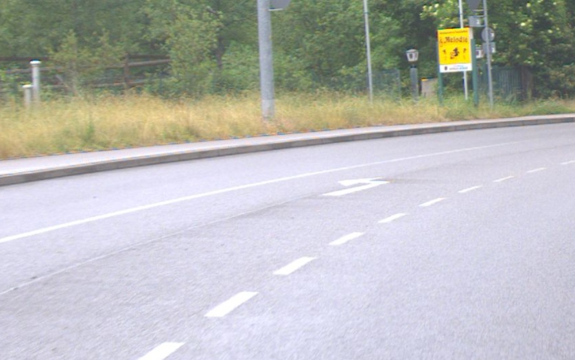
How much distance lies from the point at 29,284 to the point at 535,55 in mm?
60770

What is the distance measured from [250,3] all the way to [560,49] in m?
16.5

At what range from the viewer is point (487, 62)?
6617 centimetres

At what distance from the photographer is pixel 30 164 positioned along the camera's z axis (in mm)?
32883

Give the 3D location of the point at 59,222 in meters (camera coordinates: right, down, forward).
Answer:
(-2.16, 0.40, 22.40)

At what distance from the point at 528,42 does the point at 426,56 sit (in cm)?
394

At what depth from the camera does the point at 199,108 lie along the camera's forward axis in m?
50.0

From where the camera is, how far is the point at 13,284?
636 inches

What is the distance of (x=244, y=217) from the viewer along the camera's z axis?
23432 millimetres

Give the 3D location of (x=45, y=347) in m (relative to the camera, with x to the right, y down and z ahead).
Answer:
(-1.30, 0.89, 12.75)

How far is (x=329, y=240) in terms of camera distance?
20511mm

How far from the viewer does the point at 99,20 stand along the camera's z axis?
57497mm

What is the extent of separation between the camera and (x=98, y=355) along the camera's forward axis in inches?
489

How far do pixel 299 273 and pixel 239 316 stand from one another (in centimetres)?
268

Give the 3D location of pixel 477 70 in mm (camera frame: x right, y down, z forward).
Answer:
(6206, -3554, 76619)

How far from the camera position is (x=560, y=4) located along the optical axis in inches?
2956
